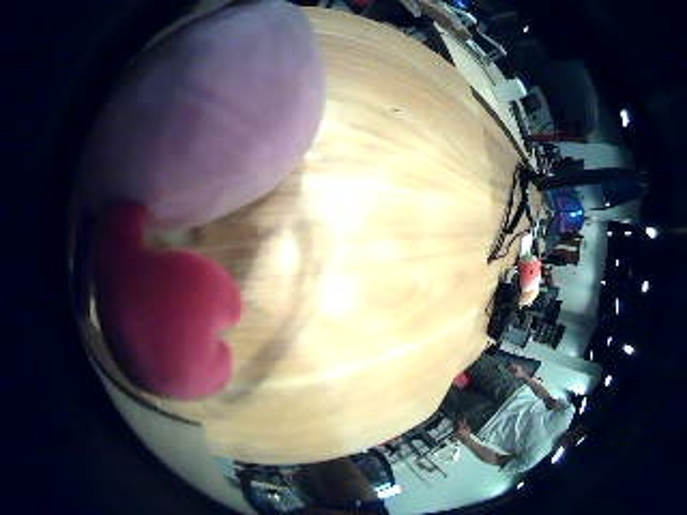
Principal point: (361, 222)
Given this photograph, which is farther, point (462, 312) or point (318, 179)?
point (462, 312)

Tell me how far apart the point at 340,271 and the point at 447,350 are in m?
0.223

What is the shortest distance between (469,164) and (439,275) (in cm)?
14.7

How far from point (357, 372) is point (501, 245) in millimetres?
375

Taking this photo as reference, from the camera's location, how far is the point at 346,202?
0.109m

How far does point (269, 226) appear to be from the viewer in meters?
0.090

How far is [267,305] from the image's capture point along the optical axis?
0.302 ft

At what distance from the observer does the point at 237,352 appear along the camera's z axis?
83mm

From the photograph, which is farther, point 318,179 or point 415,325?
point 415,325

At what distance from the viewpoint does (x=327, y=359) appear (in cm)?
11.3

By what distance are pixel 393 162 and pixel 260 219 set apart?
0.353 feet

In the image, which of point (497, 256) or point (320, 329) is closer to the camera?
point (320, 329)

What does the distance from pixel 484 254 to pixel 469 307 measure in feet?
0.273

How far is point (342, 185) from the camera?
4.20 inches

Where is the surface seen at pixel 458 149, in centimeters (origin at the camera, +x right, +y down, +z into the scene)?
(12.0, -10.6, 15.8)

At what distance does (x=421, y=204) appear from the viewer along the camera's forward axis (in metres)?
0.138

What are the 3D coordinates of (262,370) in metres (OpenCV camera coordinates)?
(-0.076, 0.106, 0.091)

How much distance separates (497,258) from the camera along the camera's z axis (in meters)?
0.273

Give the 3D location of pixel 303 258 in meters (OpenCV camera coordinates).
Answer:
(-0.036, 0.014, 0.100)

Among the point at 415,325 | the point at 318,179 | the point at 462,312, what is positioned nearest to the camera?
the point at 318,179

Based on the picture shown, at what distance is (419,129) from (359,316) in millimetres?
178

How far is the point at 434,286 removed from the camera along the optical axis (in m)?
0.155

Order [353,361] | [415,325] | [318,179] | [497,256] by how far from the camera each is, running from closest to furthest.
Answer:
[318,179] → [353,361] → [415,325] → [497,256]
